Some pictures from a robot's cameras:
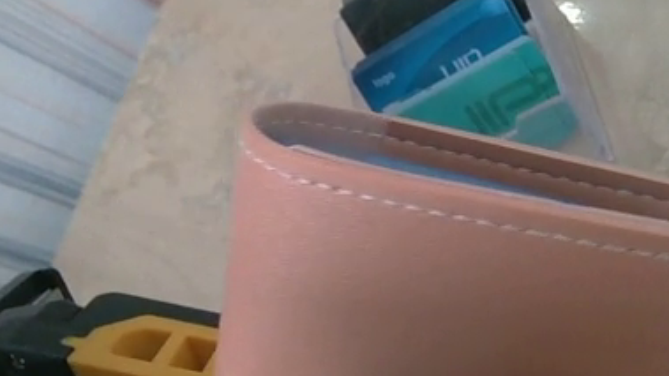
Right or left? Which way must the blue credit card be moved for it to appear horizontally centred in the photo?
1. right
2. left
2
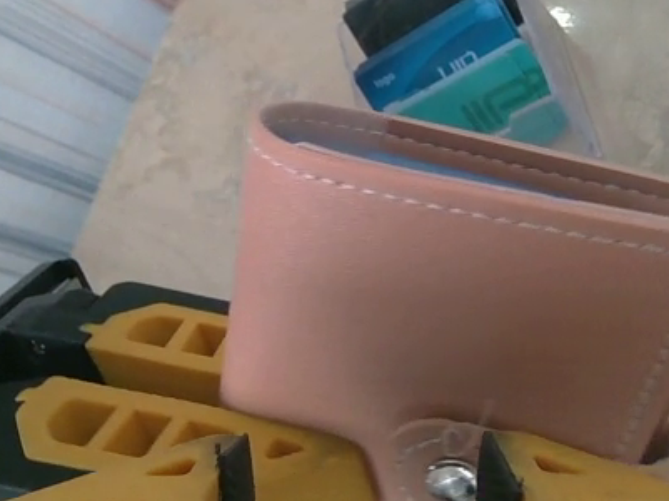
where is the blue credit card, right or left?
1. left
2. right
2
